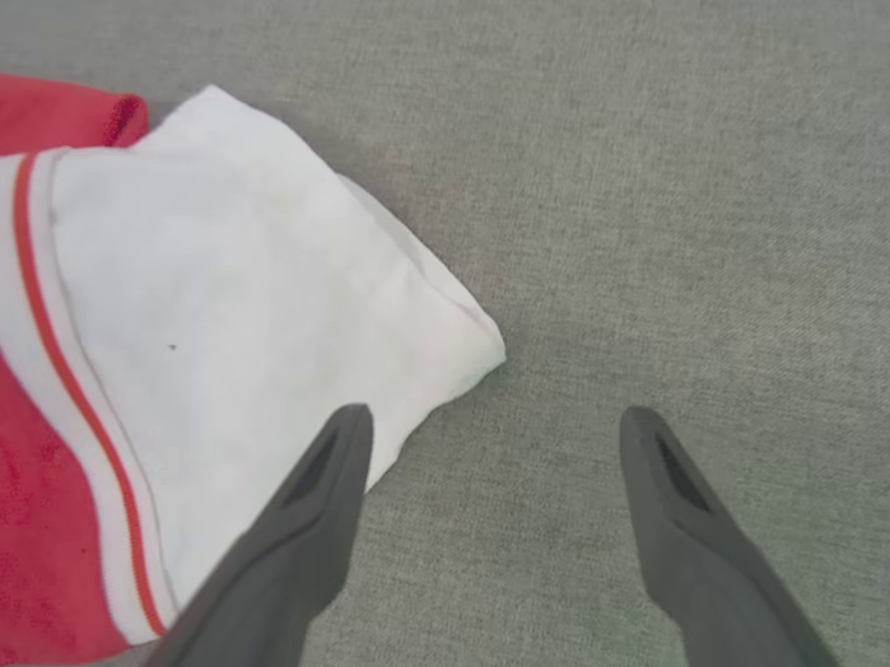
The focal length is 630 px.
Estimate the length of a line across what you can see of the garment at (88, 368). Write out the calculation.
Actual span ≈ 16.8 cm
Opposite edges: (88, 89), (88, 659)
Span in pixels = 659 - 89 = 570 px
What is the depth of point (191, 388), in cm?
16.2
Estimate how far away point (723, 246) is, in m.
0.177
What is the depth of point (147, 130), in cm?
20.2
